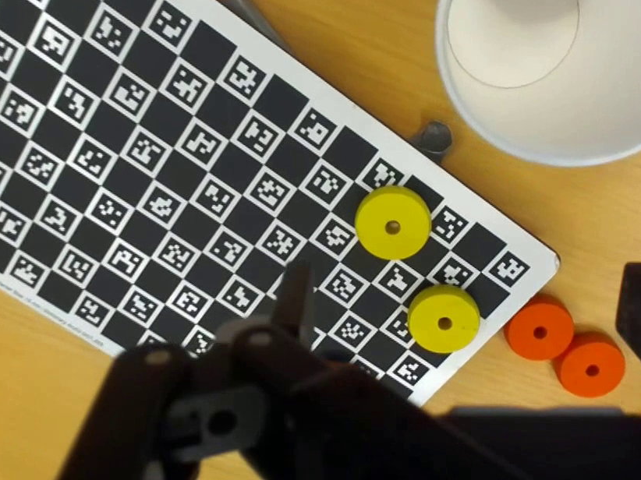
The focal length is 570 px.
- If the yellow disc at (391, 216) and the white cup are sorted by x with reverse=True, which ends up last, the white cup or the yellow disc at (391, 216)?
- The yellow disc.
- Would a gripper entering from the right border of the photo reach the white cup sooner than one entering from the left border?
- Yes.
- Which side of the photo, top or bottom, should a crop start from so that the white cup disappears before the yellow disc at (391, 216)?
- Top.
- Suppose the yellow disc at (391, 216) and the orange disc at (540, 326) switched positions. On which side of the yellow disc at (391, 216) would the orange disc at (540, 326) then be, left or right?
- Left.
